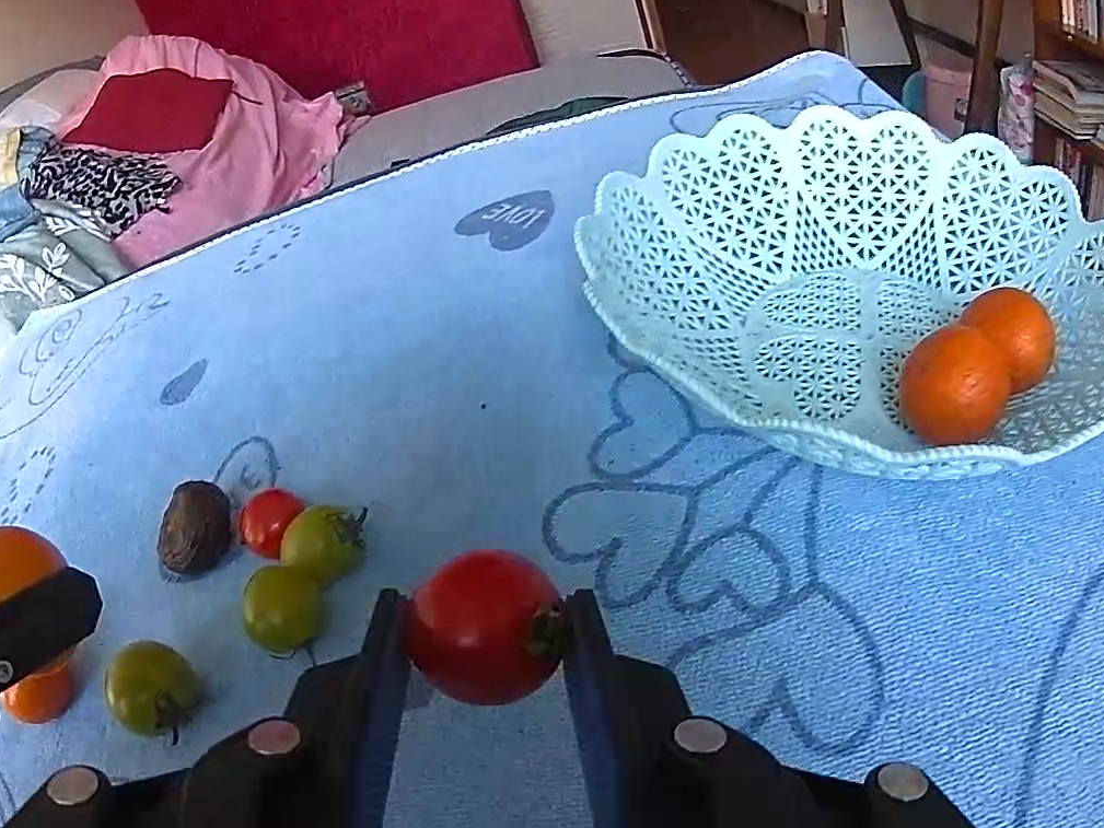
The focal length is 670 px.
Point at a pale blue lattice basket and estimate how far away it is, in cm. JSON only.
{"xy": [770, 267], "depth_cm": 26.8}
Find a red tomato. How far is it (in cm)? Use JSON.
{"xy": [485, 622], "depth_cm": 10.7}
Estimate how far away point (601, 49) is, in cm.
289.6
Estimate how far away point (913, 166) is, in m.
0.241
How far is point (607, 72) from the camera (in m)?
1.781
